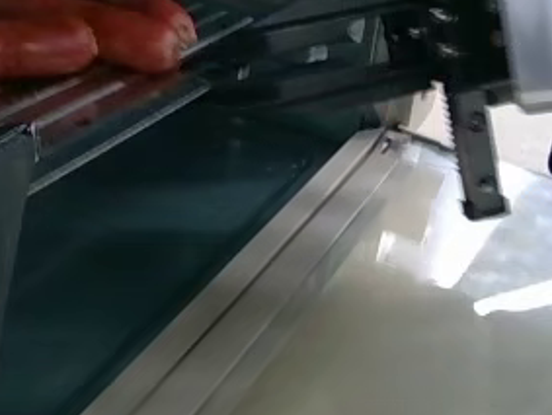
**Question:** So how far away from us is the sausage tray near column 104, row 94 in this picture, in m?
**Answer:** I'd estimate 0.275 metres.

**Question:** Depth estimate for pixel column 166, row 41, please. Answer in m.
**Answer:** Roughly 0.284 metres.

**Question:** distance from the sausage tray near column 104, row 94 to pixel column 258, row 256, in m?
**Answer:** Straight line: 0.088 metres.

